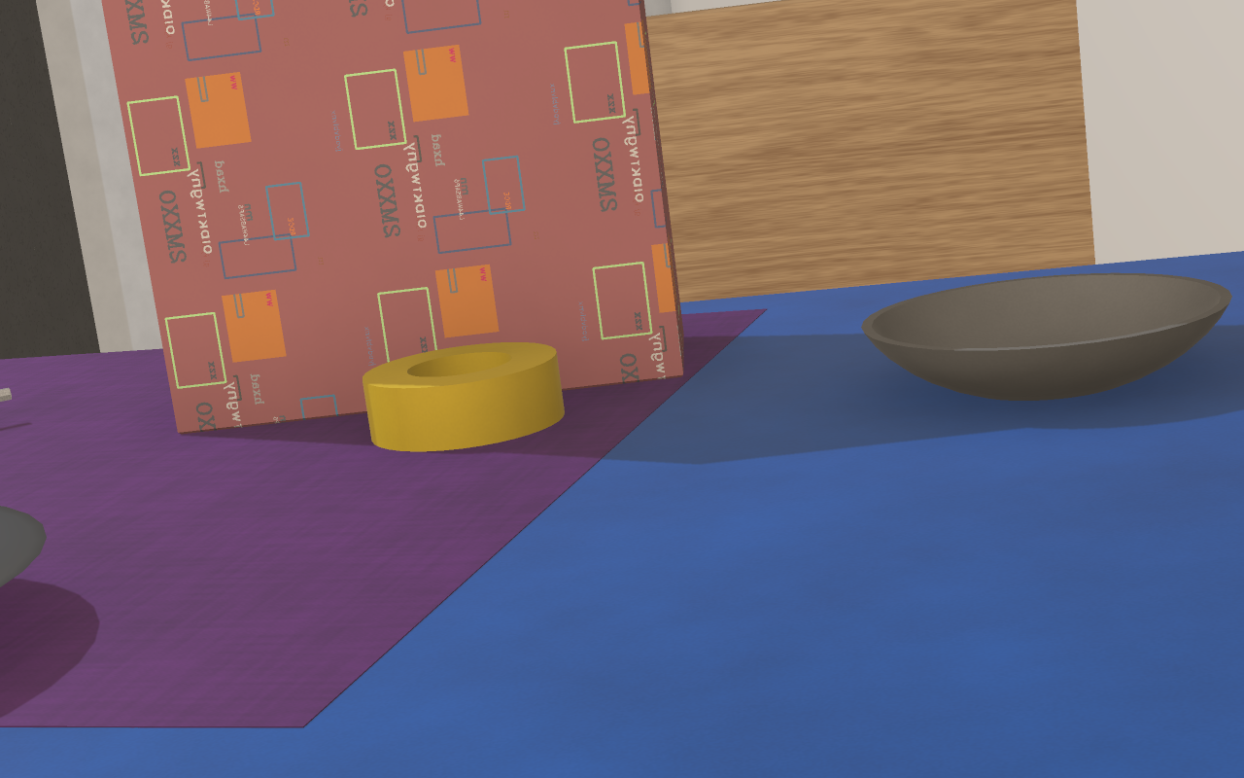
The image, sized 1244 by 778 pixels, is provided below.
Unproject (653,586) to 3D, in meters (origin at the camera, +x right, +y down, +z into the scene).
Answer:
(0.007, 0.043, 0.429)

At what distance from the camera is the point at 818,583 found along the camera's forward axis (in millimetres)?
417

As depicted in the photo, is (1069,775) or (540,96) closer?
(1069,775)

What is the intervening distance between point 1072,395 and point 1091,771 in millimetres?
241

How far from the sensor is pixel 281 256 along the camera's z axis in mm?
628

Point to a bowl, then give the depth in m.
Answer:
[1048, 323], 0.603 m

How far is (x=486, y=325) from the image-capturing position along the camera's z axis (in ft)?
2.07

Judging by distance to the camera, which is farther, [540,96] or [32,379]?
[32,379]

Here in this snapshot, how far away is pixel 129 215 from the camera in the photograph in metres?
4.17

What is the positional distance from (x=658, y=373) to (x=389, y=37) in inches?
5.28

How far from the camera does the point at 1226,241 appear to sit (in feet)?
13.60

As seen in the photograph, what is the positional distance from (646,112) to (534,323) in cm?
7.5

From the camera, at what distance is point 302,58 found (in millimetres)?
614

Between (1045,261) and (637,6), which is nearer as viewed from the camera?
(637,6)

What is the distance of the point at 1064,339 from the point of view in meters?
0.59

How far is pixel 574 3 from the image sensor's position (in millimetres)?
607

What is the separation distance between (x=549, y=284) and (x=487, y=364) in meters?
0.03

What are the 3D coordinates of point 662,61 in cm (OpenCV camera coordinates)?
(4.4, -35.9, 218.1)
